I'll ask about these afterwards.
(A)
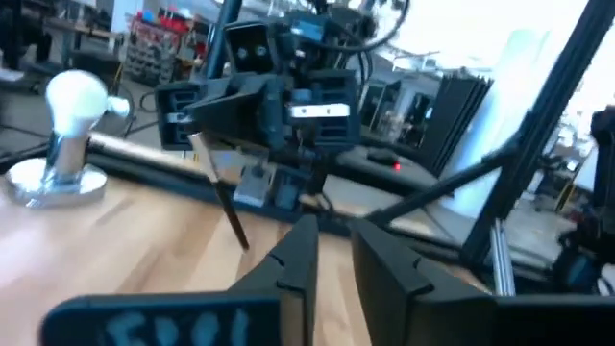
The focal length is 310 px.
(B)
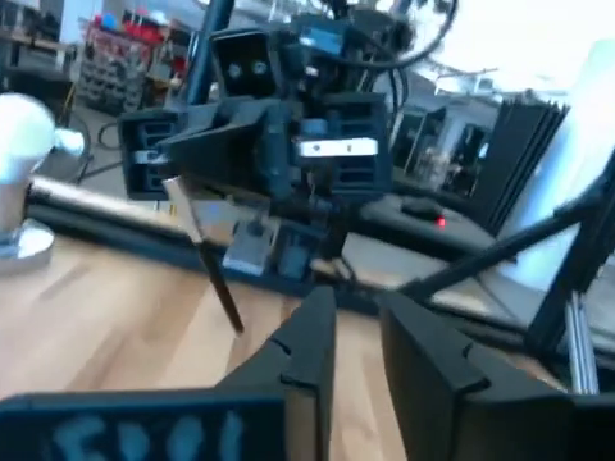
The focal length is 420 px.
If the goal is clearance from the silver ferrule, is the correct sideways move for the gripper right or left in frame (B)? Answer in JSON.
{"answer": "right"}
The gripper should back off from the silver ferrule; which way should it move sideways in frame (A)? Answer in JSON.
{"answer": "right"}
